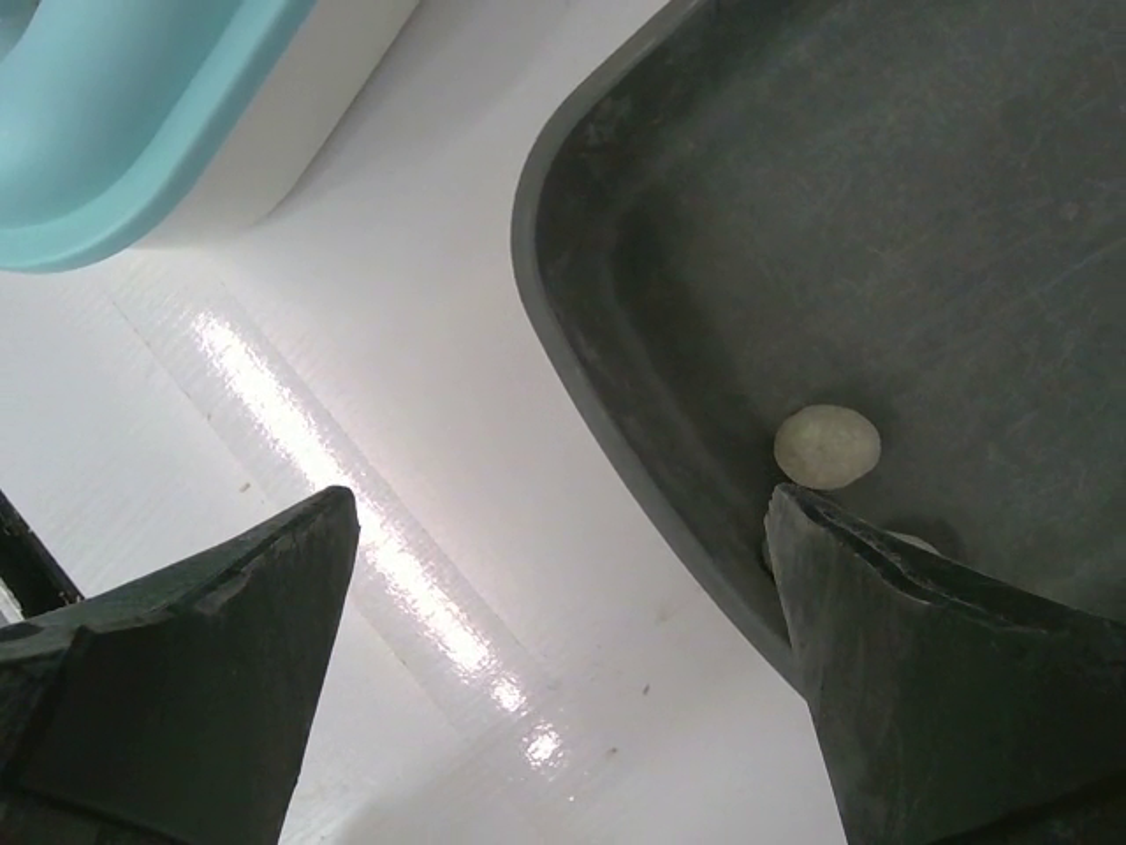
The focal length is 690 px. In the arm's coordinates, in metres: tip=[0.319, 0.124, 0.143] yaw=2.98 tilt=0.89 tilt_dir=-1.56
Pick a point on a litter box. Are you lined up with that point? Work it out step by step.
Litter box: pixel (124, 159)
Where the gripper would land, going straight down: (606, 470)
Offset right in the image ≈ -0.145 m
Offset up in the image ≈ 0.097 m
Image right, in the arm's axes = (cos(yaw), sin(yaw)) = (cos(2.98), sin(2.98)) = (-0.987, 0.161)
Image up, in the arm's axes = (-sin(yaw), cos(yaw)) = (-0.161, -0.987)
Move = offset right · image right + offset up · image up = -0.145 · (-0.987, 0.161) + 0.097 · (-0.161, -0.987) = (0.127, -0.119) m
Goal = tip + move = (0.319, 0.124) + (0.127, -0.119) = (0.446, 0.005) m
Length of the move = √(0.127² + (-0.119)²) = 0.174 m
Lined up (within 0.02 m)? 0.174 ≥ 0.02, so no
